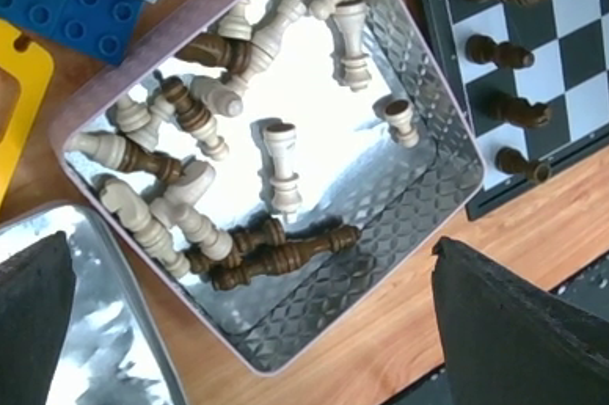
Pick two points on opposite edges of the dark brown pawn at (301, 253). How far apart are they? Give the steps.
Actual size ≈ 8.8 cm
Opposite edges: (212, 279), (360, 236)
Size in pixels = sqrt((360 - 212)^2 + (279 - 236)^2) = 154 px
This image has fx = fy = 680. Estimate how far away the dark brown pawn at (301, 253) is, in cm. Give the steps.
Distance = focal length * actual size / size in pixels = 680 * 8.8 / 154 = 38.9 cm
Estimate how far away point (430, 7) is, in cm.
36.7
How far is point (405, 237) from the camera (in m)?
0.386
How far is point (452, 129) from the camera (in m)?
0.378
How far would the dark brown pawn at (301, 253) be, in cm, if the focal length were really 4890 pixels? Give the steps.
Distance = focal length * actual size / size in pixels = 4890 * 8.8 / 154 = 279.4 cm
